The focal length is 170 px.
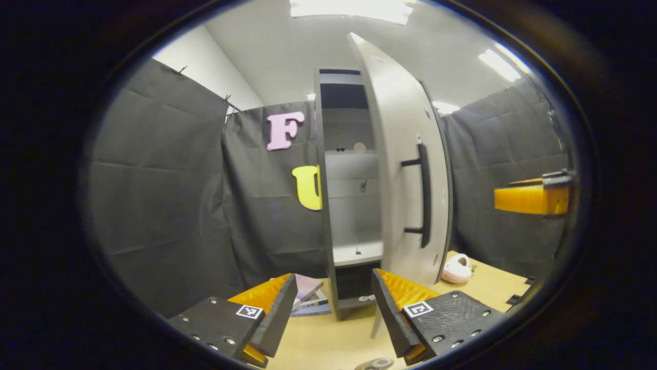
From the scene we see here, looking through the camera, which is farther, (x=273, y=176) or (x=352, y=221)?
(x=273, y=176)

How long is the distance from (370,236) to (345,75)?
635 millimetres

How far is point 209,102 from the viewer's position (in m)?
0.751

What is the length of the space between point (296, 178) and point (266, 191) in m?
0.208

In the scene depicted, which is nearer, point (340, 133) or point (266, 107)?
point (340, 133)

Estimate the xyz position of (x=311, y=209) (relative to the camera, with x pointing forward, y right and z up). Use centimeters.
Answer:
(93.3, -9.4, -14.9)

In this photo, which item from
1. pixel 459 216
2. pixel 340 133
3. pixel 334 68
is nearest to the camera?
pixel 334 68

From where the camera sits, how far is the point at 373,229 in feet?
2.137

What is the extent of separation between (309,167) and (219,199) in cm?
60.2

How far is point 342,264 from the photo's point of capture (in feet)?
1.228

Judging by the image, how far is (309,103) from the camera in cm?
105.3

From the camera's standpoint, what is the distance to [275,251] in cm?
88.2

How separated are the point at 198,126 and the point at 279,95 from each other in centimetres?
198.3

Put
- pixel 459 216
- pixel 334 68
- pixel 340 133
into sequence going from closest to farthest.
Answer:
pixel 334 68, pixel 340 133, pixel 459 216

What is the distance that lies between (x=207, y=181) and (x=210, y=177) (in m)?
0.041

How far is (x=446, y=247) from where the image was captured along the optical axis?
383mm

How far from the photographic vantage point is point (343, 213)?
0.667m

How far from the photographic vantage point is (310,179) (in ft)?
3.143

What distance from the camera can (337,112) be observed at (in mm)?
669

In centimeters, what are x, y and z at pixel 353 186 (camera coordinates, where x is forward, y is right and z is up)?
(67.2, 10.5, 0.1)

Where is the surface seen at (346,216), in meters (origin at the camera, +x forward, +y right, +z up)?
(0.669, 0.075, -0.137)

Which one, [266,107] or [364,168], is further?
[266,107]

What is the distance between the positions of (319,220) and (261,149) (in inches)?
24.86
